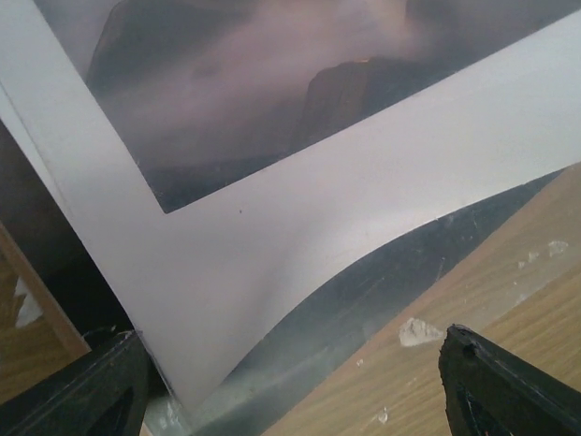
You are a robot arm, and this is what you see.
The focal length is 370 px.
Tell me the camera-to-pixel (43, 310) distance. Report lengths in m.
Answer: ~0.111 m
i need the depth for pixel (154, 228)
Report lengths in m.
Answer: ~0.120 m
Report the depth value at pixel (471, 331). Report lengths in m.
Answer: ~0.090 m
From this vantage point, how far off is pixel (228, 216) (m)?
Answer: ~0.130 m
